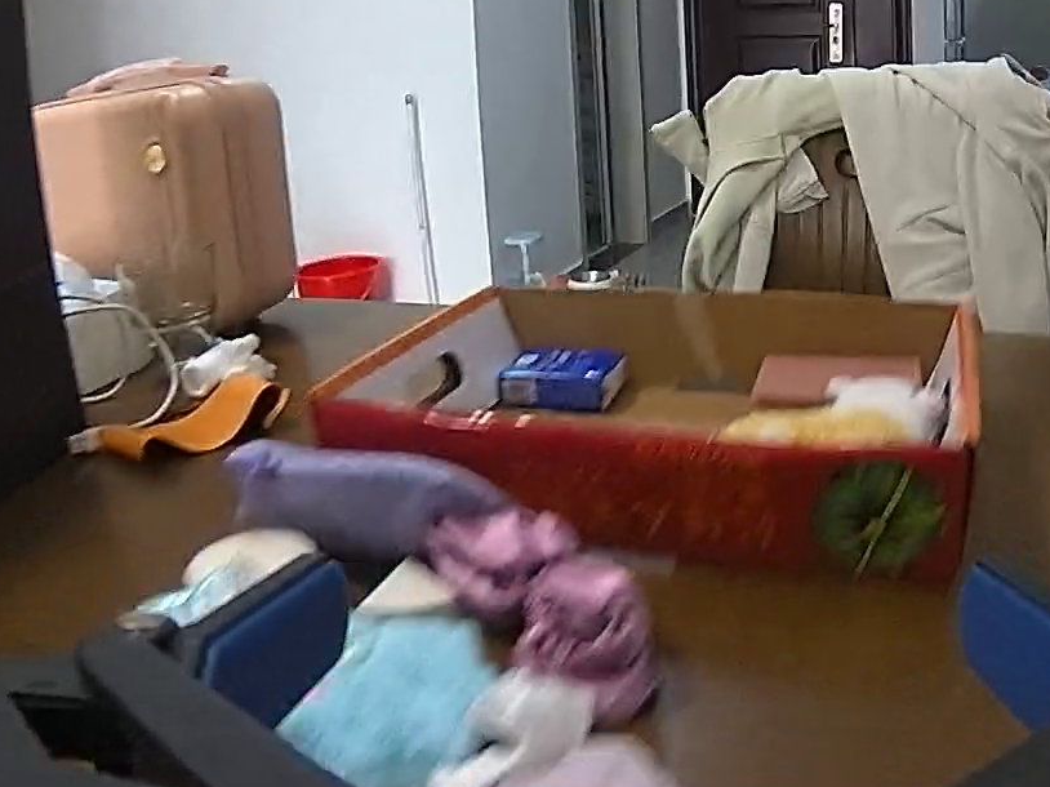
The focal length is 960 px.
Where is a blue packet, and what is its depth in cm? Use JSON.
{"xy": [560, 374], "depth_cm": 61.7}
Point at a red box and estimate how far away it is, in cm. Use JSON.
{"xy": [654, 503], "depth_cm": 43.0}
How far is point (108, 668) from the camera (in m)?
0.074
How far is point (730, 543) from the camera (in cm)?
42.6
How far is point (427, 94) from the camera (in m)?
3.007
